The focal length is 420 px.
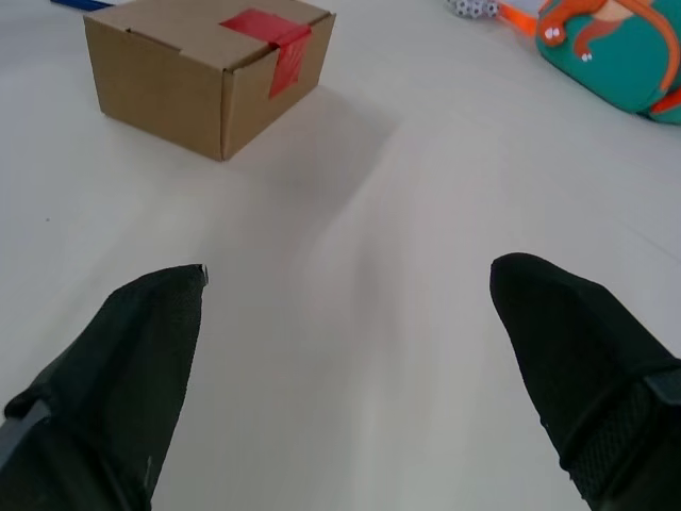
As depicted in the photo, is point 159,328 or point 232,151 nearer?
point 159,328

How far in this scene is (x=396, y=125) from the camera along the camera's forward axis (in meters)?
0.326

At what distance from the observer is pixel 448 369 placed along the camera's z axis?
18.1 centimetres

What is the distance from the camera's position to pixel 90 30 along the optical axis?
209 millimetres

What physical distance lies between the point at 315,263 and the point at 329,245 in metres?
0.016

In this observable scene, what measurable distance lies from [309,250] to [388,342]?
0.062m

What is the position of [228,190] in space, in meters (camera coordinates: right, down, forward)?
(-0.056, -0.033, 0.228)

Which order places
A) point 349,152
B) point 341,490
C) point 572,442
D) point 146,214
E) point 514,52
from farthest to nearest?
point 514,52 > point 349,152 > point 146,214 > point 341,490 > point 572,442

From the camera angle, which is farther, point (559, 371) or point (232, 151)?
point (232, 151)

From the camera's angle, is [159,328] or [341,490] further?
[341,490]

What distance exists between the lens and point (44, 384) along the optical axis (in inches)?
2.28

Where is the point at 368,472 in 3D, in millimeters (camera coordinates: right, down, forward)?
(13, 77, 147)

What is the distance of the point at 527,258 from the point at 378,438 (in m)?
0.096

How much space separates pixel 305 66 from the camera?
28.2 cm

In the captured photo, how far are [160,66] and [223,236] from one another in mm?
91

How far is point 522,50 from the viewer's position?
554mm

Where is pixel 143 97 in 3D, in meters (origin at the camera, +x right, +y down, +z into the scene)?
(-0.100, -0.082, 0.222)

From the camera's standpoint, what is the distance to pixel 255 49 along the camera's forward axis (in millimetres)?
220

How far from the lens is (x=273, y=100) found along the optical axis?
10.19 inches

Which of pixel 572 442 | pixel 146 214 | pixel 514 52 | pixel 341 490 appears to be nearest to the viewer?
pixel 572 442

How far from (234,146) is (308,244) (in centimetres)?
7.3

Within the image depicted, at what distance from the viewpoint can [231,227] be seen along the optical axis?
0.688ft

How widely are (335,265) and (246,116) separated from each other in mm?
98
